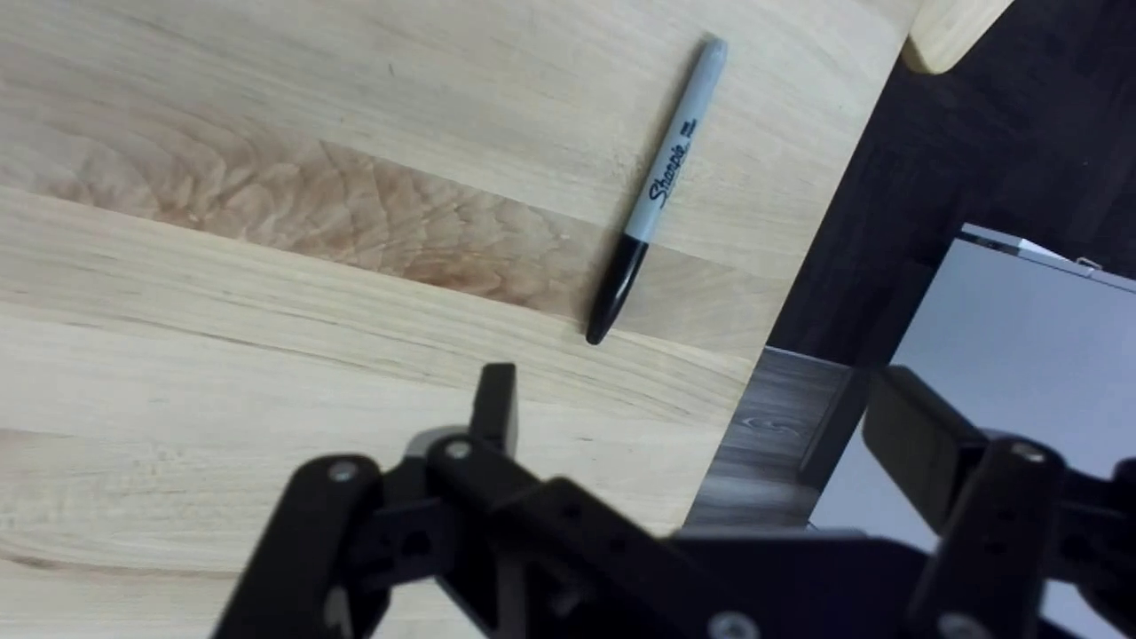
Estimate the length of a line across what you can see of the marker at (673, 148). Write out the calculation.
True size ~ 13.6 cm
Endpoints: (590, 342), (720, 40)
Size in the image = sqrt((720 - 590)**2 + (342 - 40)**2) = 329 px
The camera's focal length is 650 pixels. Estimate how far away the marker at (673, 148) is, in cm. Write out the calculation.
Depth = focal length * true size / size in the image = 650 * 13.6 / 329 = 26.9 cm
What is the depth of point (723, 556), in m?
0.09
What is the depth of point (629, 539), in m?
0.09
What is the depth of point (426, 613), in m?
0.33
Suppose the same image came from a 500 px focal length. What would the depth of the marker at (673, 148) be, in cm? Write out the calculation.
Depth = focal length * true size / size in the image = 500 * 13.6 / 329 = 20.7 cm
